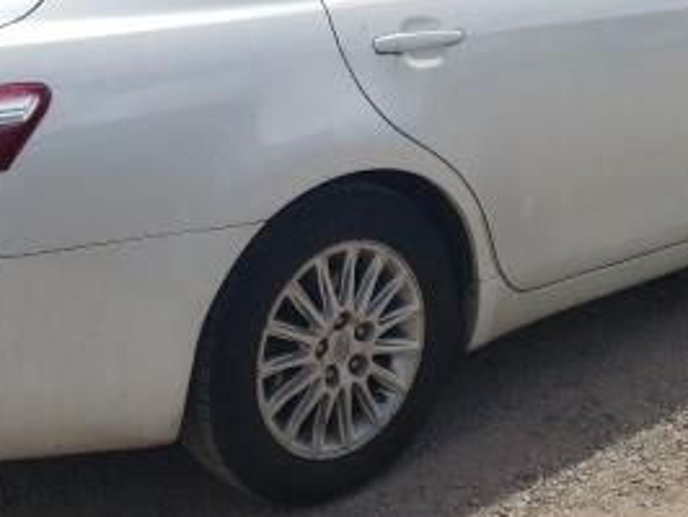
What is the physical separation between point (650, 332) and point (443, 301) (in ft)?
3.63

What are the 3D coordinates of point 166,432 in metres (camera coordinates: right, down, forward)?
(-0.37, 0.36, 2.92)

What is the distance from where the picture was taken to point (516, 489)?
3318 mm

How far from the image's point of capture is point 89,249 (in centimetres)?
265

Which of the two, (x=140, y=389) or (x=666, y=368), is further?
(x=666, y=368)

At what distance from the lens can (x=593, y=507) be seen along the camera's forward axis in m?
3.24

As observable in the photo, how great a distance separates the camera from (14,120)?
2547 mm

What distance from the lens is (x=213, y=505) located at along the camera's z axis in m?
3.27

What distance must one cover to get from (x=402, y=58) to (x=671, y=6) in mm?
976

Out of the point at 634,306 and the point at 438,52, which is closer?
the point at 438,52

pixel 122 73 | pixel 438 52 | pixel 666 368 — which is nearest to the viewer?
pixel 122 73

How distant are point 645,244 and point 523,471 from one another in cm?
78

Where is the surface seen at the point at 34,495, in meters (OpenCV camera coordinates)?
(-0.73, 0.56, 3.32)

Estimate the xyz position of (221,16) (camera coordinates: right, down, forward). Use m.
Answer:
(-0.26, -0.50, 2.83)

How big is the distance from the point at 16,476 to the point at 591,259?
155 centimetres

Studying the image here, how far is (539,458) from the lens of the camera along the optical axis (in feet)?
11.3

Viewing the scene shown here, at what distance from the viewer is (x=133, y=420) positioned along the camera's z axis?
286cm

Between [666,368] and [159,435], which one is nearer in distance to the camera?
[159,435]

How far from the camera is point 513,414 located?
3682mm

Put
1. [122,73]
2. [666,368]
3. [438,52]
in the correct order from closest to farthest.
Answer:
1. [122,73]
2. [438,52]
3. [666,368]

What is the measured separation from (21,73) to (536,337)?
2.07 meters

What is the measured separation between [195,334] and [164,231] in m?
0.25

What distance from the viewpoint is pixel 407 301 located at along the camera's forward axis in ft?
10.6
